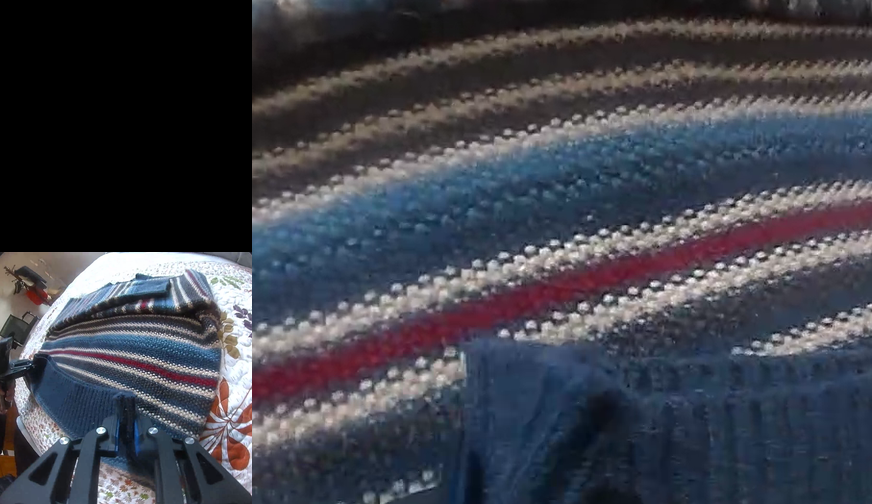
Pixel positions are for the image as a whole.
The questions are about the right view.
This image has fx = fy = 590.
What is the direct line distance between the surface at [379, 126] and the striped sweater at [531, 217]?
Around 4.8 cm.
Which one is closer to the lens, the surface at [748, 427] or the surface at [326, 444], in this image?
The surface at [326, 444] is closer.
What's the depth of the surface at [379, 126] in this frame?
It's 15.5 cm away.
